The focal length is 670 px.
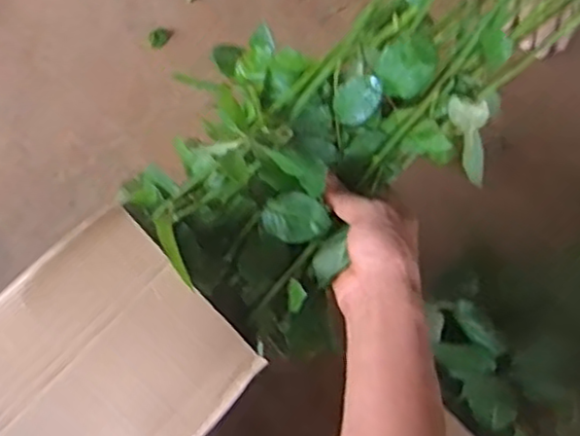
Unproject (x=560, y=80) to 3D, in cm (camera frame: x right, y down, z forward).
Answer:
(33.1, -17.4, 89.1)

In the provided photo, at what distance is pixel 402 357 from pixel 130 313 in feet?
0.626

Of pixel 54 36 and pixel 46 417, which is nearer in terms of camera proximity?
pixel 46 417

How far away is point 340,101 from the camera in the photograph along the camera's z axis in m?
0.538

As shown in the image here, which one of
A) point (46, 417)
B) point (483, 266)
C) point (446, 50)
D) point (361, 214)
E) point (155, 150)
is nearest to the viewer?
point (46, 417)

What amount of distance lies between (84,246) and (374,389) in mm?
225

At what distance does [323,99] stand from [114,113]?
13.04 inches

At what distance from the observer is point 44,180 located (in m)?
0.736

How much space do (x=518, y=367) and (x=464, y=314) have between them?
6.0 centimetres

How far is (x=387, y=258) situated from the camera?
1.627ft

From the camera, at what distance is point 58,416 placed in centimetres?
46.6

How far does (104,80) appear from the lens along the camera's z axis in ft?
2.610

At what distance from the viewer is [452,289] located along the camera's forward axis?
2.212 ft

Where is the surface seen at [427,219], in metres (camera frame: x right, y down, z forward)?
(0.147, 0.000, 0.768)

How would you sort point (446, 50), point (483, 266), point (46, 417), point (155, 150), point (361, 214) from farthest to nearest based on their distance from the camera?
point (155, 150), point (483, 266), point (446, 50), point (361, 214), point (46, 417)

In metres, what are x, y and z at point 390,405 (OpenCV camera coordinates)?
(0.060, 0.115, 0.438)

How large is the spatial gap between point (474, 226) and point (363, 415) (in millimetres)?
370

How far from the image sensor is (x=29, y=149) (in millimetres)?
742

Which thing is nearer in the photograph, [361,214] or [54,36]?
[361,214]

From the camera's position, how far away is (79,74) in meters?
0.792

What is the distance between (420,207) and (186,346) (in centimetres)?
37.1

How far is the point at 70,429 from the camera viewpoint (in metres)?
0.469
